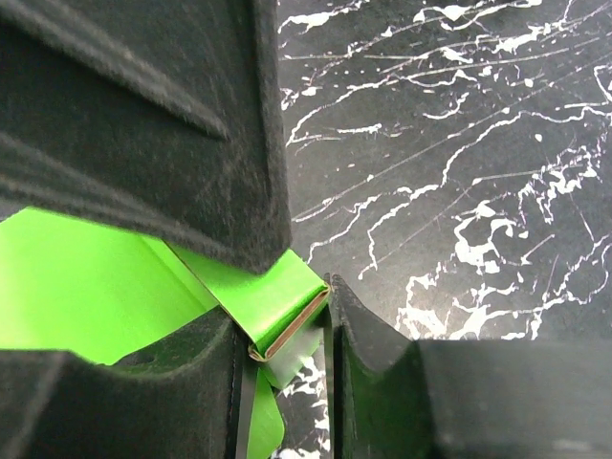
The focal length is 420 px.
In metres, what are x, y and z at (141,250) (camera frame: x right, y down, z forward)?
(-0.077, 0.010, 0.194)

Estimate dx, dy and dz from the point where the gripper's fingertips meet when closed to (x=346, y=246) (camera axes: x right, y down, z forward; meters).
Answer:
(0.026, -0.011, 0.059)

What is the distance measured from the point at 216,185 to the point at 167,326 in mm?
124

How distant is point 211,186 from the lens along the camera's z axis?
0.250 ft

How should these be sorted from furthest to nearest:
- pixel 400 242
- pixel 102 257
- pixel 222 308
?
pixel 400 242 > pixel 102 257 > pixel 222 308

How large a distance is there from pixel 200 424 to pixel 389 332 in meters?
0.042

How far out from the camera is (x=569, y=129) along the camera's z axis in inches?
10.39

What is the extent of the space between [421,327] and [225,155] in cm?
14.9

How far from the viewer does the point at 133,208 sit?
6.8 cm

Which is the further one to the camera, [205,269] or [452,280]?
[452,280]

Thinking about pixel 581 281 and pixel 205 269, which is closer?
pixel 205 269

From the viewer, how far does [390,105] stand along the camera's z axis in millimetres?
256

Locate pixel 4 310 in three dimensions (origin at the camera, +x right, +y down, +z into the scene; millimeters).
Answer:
(-128, 34, 177)

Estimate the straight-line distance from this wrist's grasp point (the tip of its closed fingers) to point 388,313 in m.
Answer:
0.066

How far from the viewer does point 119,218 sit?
67 millimetres

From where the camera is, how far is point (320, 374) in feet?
0.585

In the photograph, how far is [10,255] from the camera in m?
0.187

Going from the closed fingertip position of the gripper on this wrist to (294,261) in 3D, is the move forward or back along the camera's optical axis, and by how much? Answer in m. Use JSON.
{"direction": "back", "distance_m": 0.040}

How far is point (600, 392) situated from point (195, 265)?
9.1 cm

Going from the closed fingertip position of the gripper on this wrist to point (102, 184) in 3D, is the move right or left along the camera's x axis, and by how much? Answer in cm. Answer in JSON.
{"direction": "left", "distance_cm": 2.6}

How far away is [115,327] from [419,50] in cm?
25.3

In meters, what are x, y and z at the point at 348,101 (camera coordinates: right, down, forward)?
(0.026, -0.078, 0.254)

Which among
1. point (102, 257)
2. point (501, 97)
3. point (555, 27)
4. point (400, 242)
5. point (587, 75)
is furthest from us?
point (555, 27)

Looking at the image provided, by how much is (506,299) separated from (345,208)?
9.2 centimetres

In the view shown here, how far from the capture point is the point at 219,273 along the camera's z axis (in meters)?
0.106

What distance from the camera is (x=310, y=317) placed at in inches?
4.57
